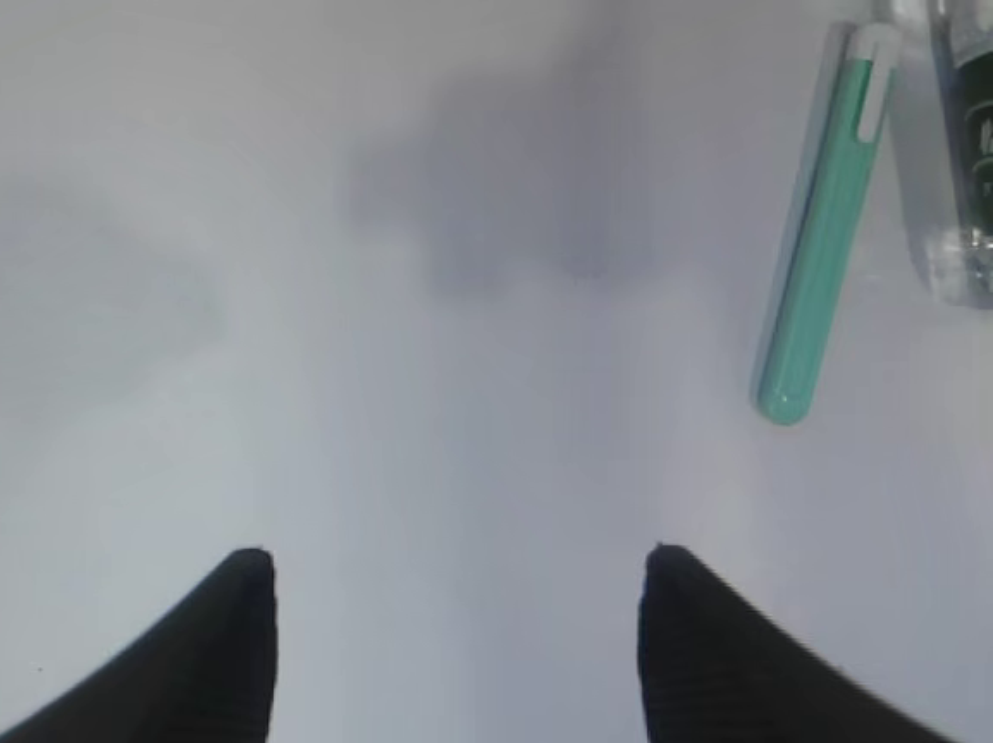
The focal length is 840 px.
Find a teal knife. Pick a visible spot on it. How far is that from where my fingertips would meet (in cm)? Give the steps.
Where the fingertips would meet: pixel (461, 634), depth ≈ 12.0 cm
Teal knife: pixel (821, 226), depth ≈ 26.9 cm
Forward = object depth - fingertip depth = 26.9 - 12.0 = 14.9 cm
Right of the fingertips ≈ 11.7 cm
Down from the fingertips ≈ -8.5 cm
Straight-line distance = sqrt(forward^2 + right^2 + down^2) = sqrt(14.9^2 + 11.7^2 + (-8.5)^2) = 20.8 cm
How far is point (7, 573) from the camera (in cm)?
25.1
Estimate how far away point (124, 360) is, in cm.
25.1
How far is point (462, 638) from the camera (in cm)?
27.2
